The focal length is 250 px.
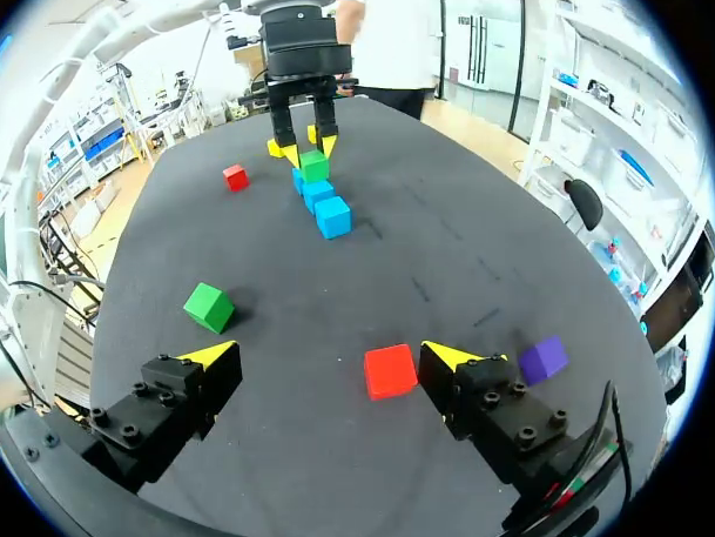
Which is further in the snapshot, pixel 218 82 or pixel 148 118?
pixel 218 82

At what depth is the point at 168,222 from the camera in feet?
0.973

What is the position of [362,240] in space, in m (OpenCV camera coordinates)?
(0.005, -0.030, 0.266)

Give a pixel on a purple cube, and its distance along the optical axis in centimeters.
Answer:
[543, 356], 14.6 centimeters

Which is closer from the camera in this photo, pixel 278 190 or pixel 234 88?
pixel 278 190

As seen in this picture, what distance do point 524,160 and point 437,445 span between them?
9.395ft

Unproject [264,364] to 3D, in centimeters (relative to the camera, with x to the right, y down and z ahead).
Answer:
(-7.3, 7.8, 17.9)

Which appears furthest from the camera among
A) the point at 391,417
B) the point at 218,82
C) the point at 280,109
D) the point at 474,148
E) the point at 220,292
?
the point at 218,82

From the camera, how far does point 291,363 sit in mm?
181

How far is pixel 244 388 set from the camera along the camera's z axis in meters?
0.165

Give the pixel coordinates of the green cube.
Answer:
(316,163)

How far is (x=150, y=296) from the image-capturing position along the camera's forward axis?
0.700 feet

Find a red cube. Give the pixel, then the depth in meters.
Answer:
(390, 370), 0.150 meters

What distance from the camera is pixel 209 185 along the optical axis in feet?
1.165

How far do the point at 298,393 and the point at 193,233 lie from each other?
253 mm

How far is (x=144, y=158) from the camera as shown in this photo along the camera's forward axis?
235.5cm

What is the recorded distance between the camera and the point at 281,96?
202mm

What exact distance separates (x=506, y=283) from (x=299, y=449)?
0.241 metres

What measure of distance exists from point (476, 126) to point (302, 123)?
3.039 m

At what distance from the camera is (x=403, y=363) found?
15.3 cm
